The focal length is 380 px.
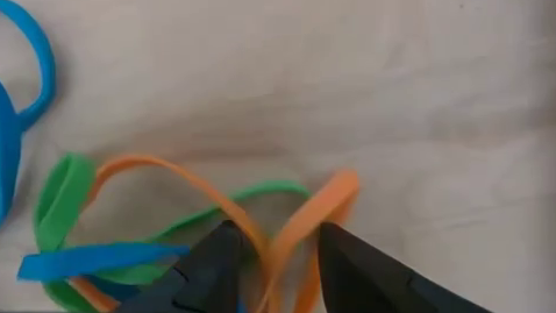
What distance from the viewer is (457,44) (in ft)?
0.363

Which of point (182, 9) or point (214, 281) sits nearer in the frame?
point (214, 281)

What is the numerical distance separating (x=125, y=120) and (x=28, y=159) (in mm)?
30

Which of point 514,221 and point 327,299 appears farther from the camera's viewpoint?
point 514,221

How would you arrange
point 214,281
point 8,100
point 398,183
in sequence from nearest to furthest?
point 214,281 < point 8,100 < point 398,183

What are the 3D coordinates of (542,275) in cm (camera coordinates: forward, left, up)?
(12.1, -8.1, -3.7)

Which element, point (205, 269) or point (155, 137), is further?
point (155, 137)

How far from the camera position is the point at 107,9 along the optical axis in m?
0.099

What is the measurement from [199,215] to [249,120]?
0.100ft

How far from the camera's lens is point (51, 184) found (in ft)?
0.317

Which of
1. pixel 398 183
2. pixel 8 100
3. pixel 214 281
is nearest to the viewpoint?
pixel 214 281

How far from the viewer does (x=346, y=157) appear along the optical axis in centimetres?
11.1

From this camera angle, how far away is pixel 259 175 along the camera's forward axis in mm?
108

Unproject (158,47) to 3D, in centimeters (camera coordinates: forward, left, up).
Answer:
(10.2, 3.3, 3.0)

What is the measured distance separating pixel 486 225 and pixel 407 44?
5.9cm

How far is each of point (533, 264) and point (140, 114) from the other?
12.6cm

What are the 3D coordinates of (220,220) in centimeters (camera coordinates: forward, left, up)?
(10.7, 1.7, -1.8)

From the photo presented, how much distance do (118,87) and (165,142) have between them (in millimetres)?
20

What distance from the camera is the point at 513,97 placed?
0.114 metres

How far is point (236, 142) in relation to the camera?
0.350 ft

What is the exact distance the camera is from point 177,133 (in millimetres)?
105

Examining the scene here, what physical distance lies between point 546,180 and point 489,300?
0.040 metres

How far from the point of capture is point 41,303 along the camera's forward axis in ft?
0.344
